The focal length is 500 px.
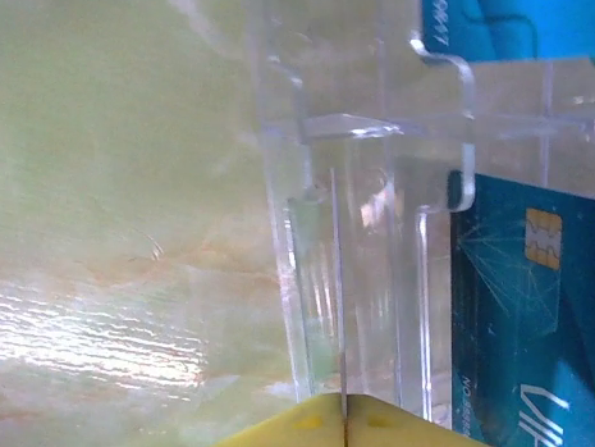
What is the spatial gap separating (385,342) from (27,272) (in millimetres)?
99

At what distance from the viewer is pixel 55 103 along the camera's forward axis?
120 millimetres

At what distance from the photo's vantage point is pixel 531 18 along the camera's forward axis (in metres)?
0.087

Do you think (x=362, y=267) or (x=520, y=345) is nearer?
(x=520, y=345)

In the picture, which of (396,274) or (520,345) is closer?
(520,345)

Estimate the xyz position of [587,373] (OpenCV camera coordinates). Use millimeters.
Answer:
(57, 29, 93)

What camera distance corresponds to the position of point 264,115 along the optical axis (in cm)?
12.8

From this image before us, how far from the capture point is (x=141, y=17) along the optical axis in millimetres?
117

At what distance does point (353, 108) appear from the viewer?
13.1 cm

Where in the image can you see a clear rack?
(346,135)

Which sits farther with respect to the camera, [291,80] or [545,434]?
[291,80]

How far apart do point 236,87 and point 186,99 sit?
0.041 ft

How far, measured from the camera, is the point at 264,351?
14.8 centimetres

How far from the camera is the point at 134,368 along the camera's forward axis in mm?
143

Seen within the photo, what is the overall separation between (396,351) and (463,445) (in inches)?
3.16

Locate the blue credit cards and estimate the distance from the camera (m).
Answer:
[571, 340], 0.095 m

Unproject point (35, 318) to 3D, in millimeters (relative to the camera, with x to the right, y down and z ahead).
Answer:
(-68, 25, 135)

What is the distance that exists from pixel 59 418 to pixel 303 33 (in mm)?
124

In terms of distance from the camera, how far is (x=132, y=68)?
0.120 m
